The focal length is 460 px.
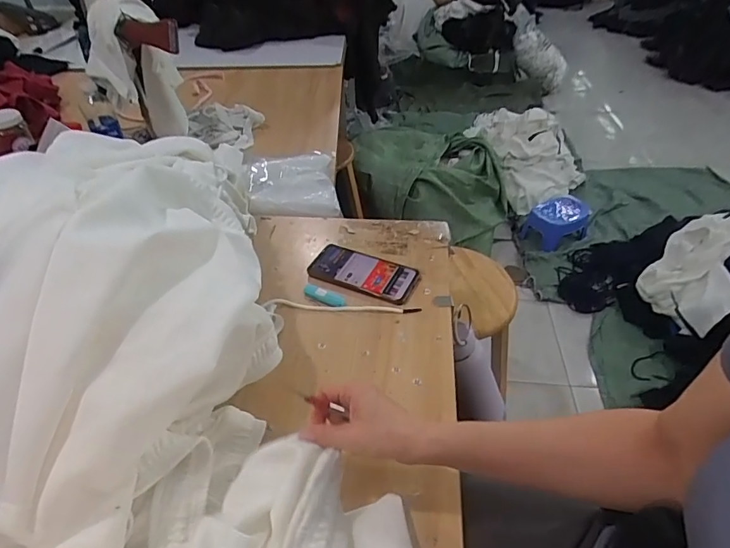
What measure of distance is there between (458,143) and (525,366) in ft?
3.225

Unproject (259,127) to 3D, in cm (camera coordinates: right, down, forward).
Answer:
(-28.3, -39.2, 124.0)

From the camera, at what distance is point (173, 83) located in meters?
1.001

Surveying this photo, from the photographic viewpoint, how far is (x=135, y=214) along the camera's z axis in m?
0.461

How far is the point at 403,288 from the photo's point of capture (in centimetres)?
68.8

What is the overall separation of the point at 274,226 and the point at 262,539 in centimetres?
54.3

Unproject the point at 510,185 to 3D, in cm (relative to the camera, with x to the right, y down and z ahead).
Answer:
(64.8, -39.7, 207.0)

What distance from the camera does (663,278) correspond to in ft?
5.033

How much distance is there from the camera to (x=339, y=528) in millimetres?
404

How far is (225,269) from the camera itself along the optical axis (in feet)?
1.646

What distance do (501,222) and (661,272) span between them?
60.2 centimetres

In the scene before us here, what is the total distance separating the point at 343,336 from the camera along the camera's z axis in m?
0.642

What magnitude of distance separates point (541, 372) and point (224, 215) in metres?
1.218

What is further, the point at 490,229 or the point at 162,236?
the point at 490,229

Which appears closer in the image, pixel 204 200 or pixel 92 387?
pixel 92 387

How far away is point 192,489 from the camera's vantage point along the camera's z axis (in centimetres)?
43.1

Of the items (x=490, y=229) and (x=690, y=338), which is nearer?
(x=690, y=338)

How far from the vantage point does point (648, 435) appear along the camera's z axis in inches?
14.44

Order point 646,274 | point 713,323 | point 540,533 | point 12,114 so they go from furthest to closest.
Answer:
point 646,274
point 713,323
point 12,114
point 540,533

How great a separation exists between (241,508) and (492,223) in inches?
65.05

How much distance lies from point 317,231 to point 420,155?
116.8 cm

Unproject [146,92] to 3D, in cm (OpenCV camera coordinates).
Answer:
(-47.4, -39.5, 100.7)

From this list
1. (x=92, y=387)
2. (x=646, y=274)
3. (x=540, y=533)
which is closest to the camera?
(x=92, y=387)
